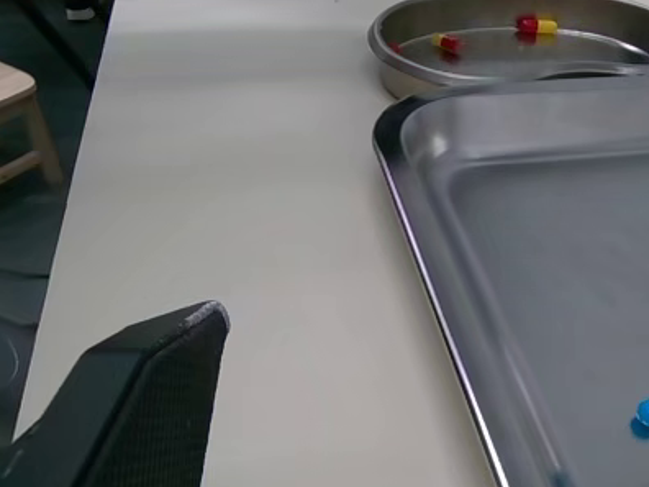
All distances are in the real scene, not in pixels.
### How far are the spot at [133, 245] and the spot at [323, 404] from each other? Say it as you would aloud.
ten centimetres

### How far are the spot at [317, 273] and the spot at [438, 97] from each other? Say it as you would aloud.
ten centimetres

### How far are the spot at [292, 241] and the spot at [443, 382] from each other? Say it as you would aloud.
eight centimetres

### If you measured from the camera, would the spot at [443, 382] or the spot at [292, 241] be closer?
the spot at [443, 382]

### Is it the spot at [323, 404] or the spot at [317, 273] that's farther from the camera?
the spot at [317, 273]

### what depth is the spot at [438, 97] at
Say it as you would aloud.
twenty-seven centimetres

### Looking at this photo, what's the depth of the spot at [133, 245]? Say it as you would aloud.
twenty-four centimetres

